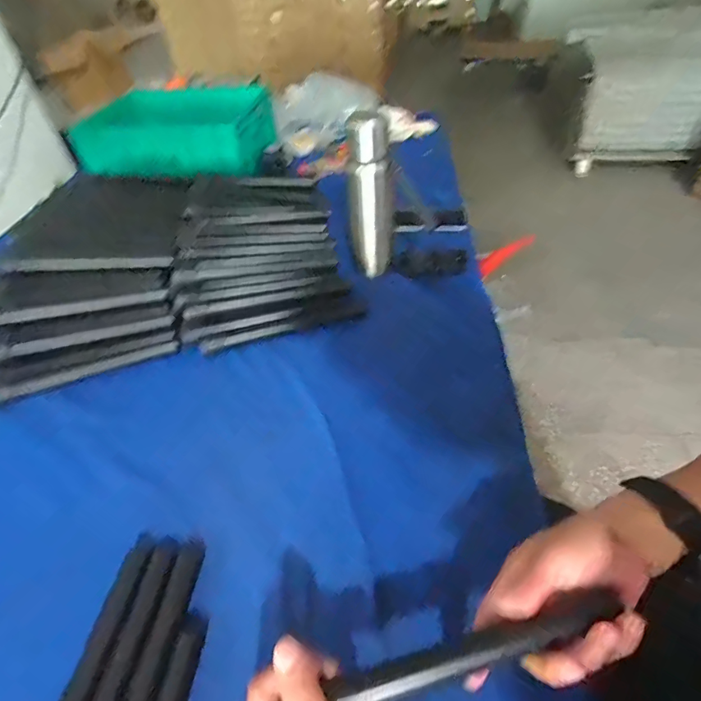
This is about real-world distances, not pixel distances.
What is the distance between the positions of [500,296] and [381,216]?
132.9 cm

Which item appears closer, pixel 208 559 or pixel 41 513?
pixel 208 559

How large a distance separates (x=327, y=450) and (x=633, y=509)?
30.1 cm

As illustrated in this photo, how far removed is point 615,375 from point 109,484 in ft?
5.022

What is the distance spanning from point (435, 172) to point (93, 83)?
4.085 ft

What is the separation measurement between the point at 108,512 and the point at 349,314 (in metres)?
0.403

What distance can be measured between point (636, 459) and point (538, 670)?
1160mm

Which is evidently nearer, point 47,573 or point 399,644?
point 399,644

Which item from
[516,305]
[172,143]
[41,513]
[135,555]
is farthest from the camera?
[516,305]

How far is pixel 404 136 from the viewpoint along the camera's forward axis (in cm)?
124.5

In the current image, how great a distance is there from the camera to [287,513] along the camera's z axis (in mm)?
462

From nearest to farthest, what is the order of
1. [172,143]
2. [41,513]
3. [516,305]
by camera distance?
[41,513] < [172,143] < [516,305]

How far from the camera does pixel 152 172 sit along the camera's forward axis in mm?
1037

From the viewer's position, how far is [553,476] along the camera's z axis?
4.027 ft

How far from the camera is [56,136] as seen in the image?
4.395 feet

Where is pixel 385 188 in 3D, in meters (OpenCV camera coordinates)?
(0.053, -0.248, 0.665)

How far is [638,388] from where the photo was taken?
57.88 inches

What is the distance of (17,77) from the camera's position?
119.9 cm

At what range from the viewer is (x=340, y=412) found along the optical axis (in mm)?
545

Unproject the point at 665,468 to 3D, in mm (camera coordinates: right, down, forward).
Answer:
(885, 330, 1217)

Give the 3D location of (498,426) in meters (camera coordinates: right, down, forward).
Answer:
(0.182, 0.094, 0.536)

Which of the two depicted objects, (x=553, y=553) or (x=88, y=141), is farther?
(x=88, y=141)

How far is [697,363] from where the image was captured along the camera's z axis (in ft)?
4.961
